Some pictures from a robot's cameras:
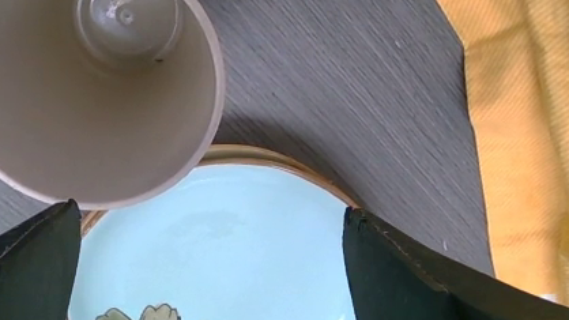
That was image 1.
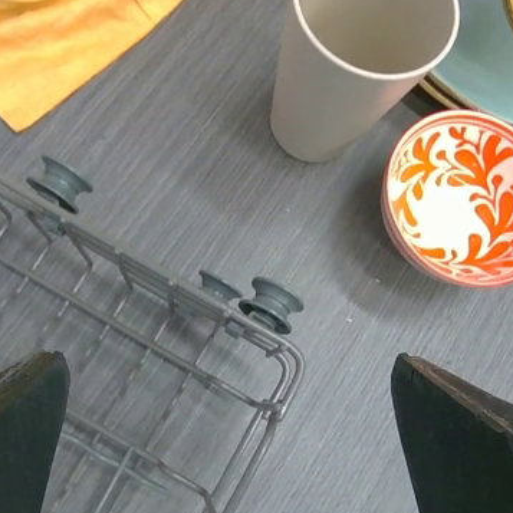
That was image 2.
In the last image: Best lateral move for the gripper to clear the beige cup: left.
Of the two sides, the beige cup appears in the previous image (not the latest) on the left.
